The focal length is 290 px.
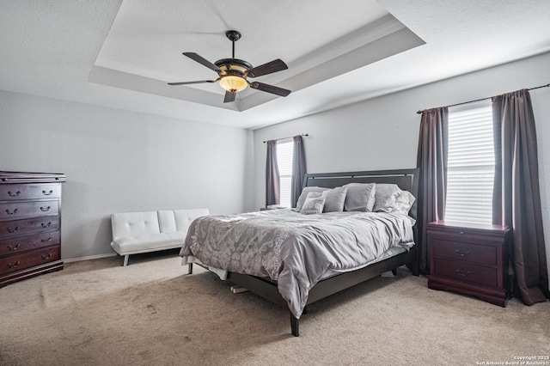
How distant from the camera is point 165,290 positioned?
3.21 metres

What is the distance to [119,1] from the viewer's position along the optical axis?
218 cm

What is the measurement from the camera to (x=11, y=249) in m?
3.49

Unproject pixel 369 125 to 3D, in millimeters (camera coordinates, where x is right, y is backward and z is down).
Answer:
(1494, -4531, -921)

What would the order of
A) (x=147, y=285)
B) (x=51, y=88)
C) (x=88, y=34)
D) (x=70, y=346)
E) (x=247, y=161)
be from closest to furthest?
(x=70, y=346), (x=88, y=34), (x=147, y=285), (x=51, y=88), (x=247, y=161)

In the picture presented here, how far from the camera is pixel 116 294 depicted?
3109 mm

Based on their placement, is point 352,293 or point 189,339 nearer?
point 189,339

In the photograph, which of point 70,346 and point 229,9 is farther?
point 229,9

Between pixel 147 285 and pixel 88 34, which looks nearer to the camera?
pixel 88 34

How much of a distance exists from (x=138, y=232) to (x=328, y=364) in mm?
4032

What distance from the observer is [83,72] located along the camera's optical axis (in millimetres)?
3477

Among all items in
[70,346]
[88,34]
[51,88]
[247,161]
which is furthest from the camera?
[247,161]

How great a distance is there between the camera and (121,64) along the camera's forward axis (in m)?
3.94

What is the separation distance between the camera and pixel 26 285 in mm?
3377

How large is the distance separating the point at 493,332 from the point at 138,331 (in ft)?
9.18

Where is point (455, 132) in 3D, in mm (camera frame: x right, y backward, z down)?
(2264, -3572, -629)

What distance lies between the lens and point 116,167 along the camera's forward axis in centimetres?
499

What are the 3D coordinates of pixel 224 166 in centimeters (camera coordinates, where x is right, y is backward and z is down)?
(-114, -647, -38)

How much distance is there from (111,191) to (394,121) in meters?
4.76

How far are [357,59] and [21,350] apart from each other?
4.06 meters

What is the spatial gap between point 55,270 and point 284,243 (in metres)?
3.55

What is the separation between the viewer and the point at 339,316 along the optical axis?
252 centimetres

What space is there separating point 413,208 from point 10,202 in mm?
5122
